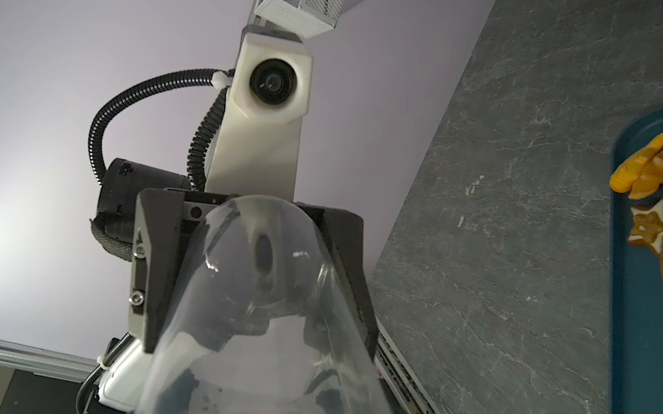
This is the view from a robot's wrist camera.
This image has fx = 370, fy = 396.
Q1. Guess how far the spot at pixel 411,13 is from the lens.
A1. approximately 69.4 centimetres

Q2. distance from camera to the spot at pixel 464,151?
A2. approximately 65.5 centimetres

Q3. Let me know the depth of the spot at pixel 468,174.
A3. approximately 63.2 centimetres

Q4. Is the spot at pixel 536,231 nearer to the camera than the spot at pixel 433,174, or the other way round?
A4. the spot at pixel 536,231

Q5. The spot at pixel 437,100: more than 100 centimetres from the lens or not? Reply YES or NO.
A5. NO

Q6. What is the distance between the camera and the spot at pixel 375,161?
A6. approximately 74.8 centimetres

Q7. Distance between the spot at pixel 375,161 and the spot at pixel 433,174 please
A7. approximately 10.7 centimetres

